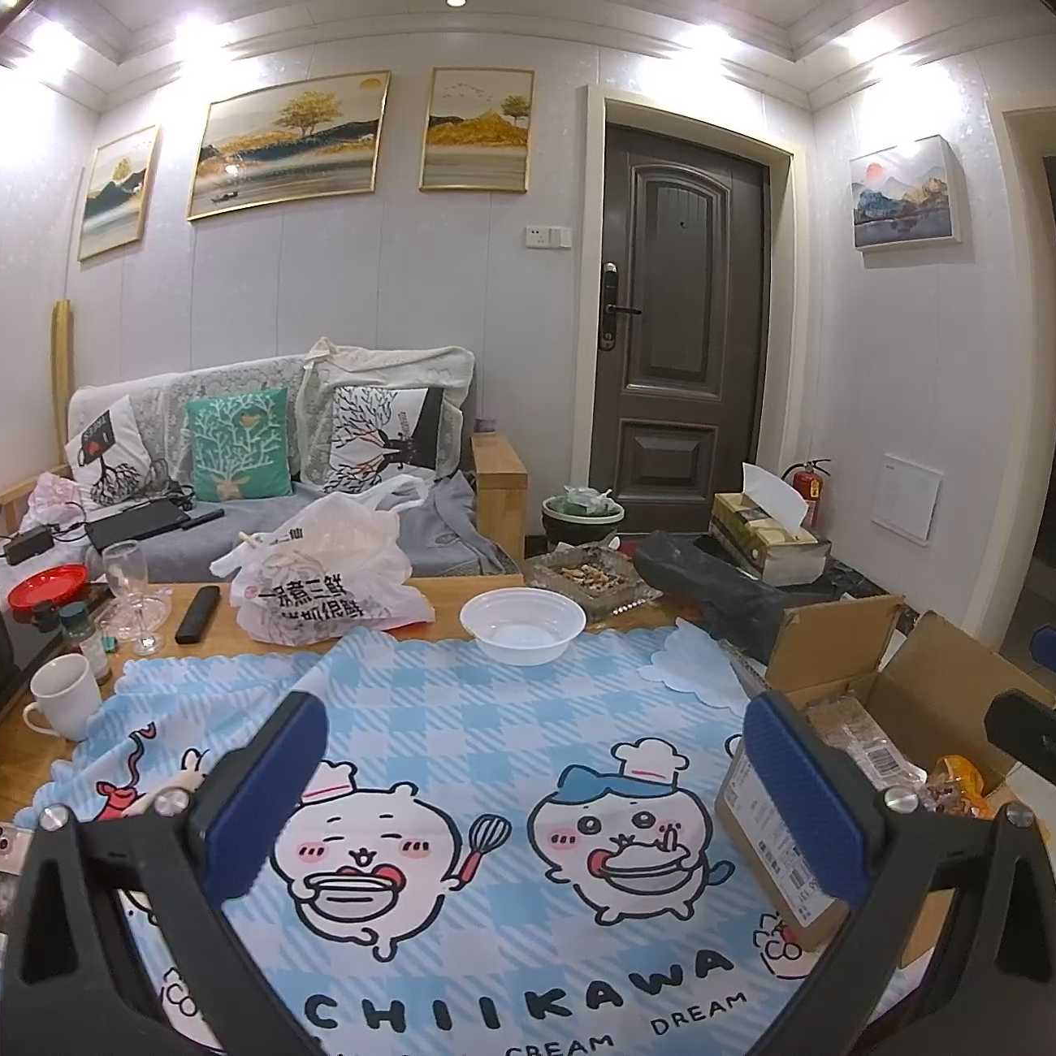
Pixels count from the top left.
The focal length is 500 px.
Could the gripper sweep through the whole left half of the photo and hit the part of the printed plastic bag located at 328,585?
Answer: yes
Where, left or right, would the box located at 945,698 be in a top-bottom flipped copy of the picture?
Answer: right
